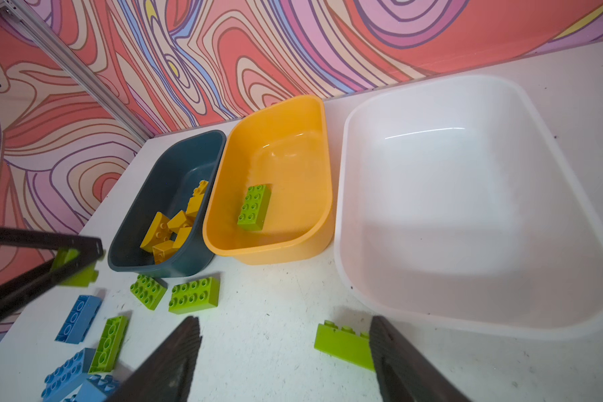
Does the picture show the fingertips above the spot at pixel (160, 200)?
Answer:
no
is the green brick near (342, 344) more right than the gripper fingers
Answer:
yes
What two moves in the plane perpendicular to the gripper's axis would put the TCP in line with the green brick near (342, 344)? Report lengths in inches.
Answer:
2.1 in to the right; 3.8 in down
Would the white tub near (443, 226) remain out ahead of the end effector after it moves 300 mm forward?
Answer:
no
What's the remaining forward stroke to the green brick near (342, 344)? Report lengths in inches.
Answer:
2.1 in
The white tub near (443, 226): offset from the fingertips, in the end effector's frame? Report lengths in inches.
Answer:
6.7 in to the right; 1.6 in down; 5.2 in forward
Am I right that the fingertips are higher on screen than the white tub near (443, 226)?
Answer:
no
